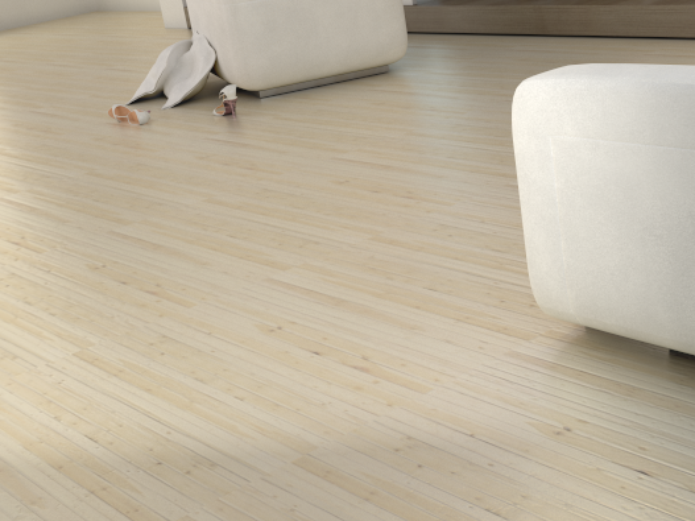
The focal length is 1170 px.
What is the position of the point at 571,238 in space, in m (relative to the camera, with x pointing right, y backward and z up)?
(0.43, -2.21, 0.04)

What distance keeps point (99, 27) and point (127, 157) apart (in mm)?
5732

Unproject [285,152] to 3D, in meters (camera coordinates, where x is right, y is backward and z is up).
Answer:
(-0.23, -4.49, 0.41)

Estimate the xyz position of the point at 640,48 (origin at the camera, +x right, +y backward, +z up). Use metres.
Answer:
(1.37, -5.43, 0.99)

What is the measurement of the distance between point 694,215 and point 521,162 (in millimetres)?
407

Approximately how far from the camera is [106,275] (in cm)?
335

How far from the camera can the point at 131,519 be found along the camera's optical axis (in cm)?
200

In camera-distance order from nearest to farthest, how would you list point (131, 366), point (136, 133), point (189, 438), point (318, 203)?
point (189, 438)
point (131, 366)
point (318, 203)
point (136, 133)

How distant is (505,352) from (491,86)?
2.89 m

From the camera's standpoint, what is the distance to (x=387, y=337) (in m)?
2.57

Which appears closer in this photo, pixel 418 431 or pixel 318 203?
pixel 418 431

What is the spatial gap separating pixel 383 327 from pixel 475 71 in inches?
122

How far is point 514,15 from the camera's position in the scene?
20.6ft

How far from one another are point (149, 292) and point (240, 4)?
2623mm

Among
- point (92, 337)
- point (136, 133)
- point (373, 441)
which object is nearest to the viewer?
point (373, 441)

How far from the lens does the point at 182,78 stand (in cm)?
603

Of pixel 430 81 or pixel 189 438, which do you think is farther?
pixel 430 81

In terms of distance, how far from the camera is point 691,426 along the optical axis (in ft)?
6.44

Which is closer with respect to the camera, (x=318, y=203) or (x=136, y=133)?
(x=318, y=203)

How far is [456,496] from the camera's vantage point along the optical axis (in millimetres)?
1880

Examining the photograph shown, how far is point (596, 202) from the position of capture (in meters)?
2.12

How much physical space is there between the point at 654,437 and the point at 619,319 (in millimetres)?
298

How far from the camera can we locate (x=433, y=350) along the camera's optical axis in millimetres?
2463
